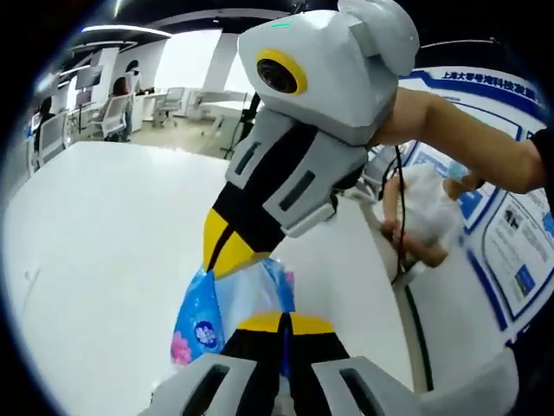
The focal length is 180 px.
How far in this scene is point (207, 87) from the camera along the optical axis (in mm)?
2846

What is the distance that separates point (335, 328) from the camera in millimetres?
191

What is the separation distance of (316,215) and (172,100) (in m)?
4.153

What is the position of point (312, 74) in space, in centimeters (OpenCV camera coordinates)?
(1.0, -5.7, 5.1)

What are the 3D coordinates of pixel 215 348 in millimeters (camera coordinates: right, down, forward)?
(-47, 80, 95)

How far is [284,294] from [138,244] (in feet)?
0.660

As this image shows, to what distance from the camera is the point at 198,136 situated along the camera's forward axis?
8.420 ft

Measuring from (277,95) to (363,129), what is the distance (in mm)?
47

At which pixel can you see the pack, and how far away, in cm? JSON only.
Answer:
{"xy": [202, 312], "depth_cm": 10.8}

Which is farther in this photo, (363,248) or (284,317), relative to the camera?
(363,248)

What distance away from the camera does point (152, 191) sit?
264 millimetres

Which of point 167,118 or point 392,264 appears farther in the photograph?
point 167,118

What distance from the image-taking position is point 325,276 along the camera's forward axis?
0.822 ft

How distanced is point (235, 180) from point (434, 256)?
944 millimetres

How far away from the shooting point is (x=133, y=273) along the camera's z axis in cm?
15.4

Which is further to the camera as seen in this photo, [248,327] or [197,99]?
[197,99]

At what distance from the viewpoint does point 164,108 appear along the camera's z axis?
8.033 ft

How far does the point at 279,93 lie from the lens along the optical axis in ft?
0.241
